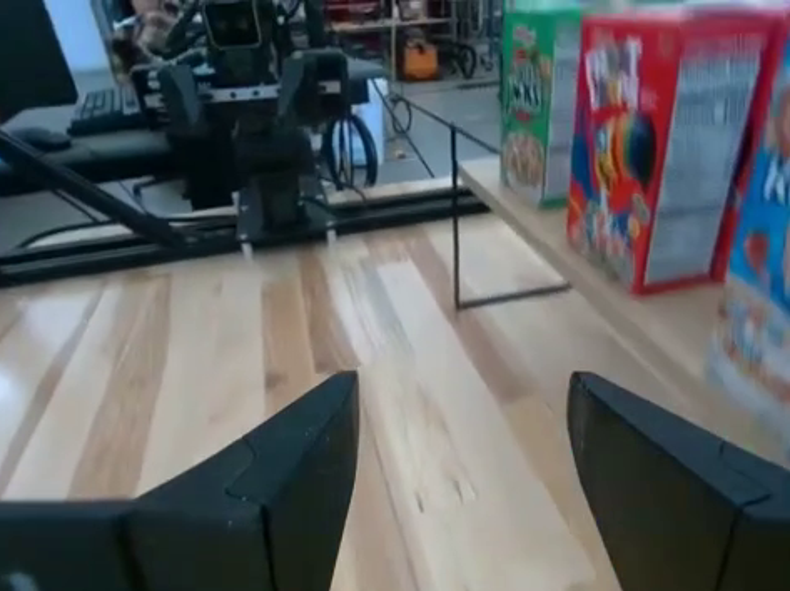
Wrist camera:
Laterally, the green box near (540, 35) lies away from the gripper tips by 6 cm to the right.
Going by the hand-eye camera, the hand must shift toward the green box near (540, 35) up.
